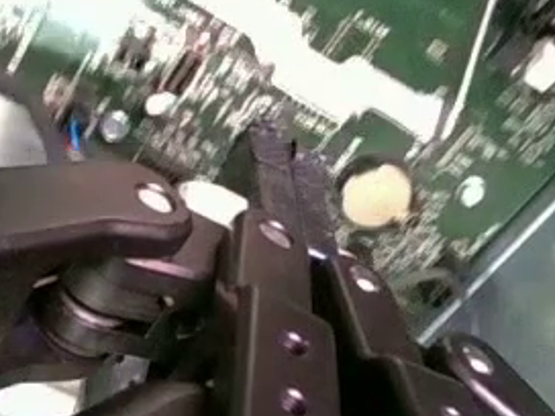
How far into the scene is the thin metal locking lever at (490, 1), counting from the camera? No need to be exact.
approximately 21 centimeters
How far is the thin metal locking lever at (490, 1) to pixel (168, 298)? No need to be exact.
approximately 13 centimeters
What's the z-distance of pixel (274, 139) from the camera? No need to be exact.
approximately 16 centimeters
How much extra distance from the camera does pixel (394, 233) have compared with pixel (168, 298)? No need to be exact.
approximately 13 centimeters
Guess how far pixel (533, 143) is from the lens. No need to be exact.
approximately 23 centimeters
